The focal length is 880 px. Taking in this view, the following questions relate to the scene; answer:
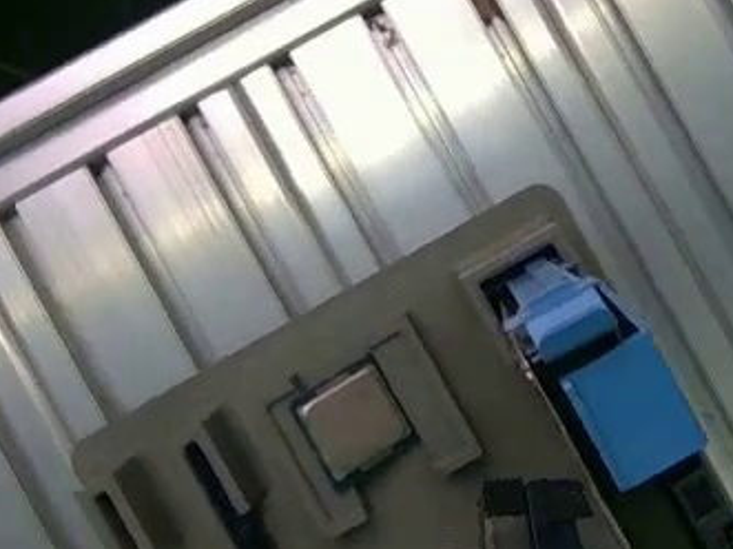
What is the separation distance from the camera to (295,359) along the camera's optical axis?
0.335 metres

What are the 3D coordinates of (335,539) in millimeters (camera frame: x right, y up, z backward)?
(-10, -97, -338)

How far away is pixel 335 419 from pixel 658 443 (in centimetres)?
16.7

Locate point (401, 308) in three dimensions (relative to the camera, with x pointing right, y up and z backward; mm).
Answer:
(14, -12, -330)

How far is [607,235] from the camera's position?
1.083ft

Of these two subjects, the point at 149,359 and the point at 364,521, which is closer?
the point at 364,521

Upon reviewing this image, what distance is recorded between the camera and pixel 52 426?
0.356m

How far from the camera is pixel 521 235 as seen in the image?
0.318m

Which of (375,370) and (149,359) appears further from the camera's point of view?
(149,359)

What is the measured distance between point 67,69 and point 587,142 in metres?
0.201

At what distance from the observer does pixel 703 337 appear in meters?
0.329

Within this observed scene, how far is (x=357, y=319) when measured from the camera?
0.332m

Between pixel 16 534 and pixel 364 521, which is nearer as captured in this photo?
pixel 364 521

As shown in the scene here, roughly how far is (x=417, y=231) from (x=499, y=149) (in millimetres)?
44

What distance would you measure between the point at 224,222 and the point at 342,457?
0.322 feet

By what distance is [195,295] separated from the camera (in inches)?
13.65

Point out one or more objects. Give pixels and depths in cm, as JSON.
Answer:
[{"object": "disk", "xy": [614, 392], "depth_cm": 17.5}]

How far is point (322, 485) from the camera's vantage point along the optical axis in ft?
1.084
